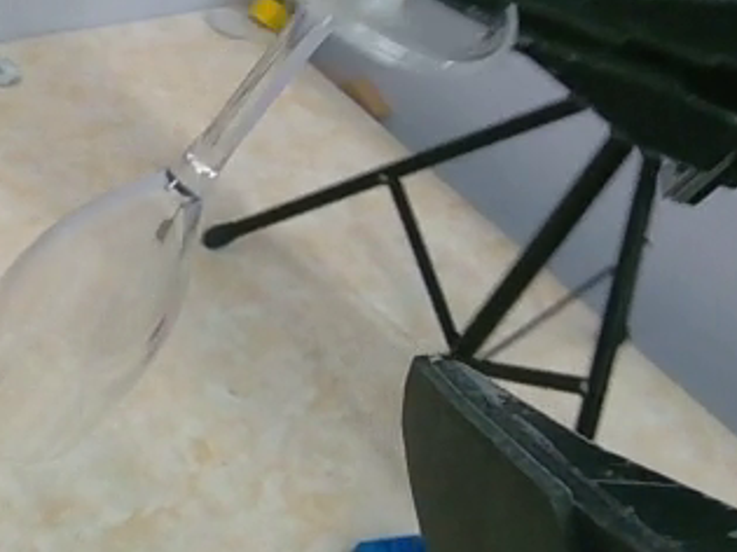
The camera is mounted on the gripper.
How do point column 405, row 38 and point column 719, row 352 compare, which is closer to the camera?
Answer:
point column 405, row 38
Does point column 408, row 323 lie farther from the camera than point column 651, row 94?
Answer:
yes
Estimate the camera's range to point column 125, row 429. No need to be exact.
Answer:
62 cm
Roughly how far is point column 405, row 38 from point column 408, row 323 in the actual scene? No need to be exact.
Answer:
61 cm
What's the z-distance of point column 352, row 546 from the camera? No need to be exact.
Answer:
64 cm
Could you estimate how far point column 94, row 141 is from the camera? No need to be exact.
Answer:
81 cm
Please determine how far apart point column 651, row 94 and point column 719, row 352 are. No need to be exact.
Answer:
75 cm
